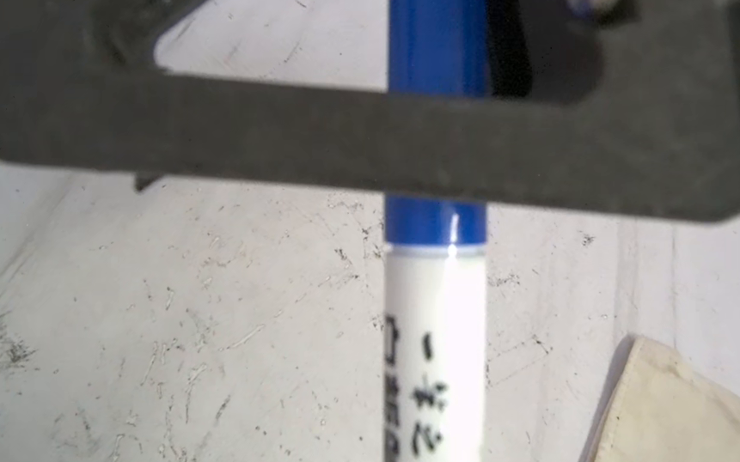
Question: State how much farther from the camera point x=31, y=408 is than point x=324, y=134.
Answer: 7.7 in

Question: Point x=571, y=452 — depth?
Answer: 11.6 in

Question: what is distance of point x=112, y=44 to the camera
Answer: 2.5 in

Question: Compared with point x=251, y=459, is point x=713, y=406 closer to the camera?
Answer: No

